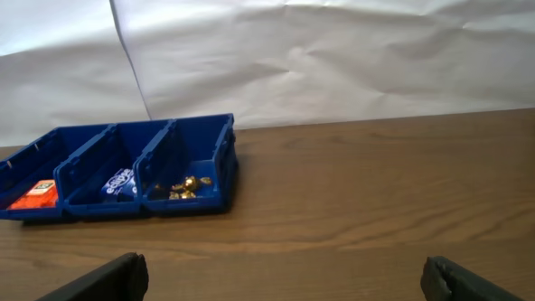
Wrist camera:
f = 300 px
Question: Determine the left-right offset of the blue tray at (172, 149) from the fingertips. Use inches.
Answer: 7.1in left

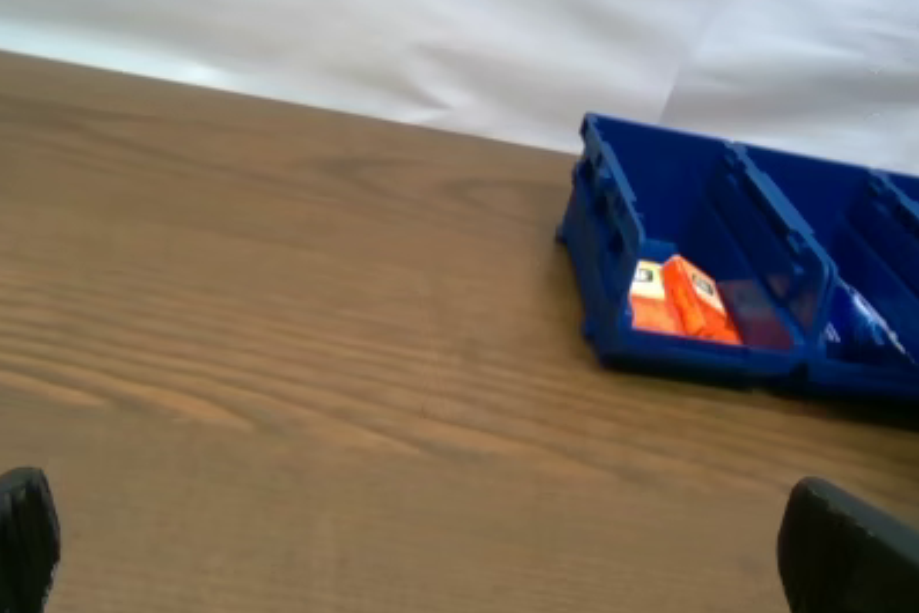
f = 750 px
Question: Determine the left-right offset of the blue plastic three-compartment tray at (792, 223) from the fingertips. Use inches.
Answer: 7.4in right

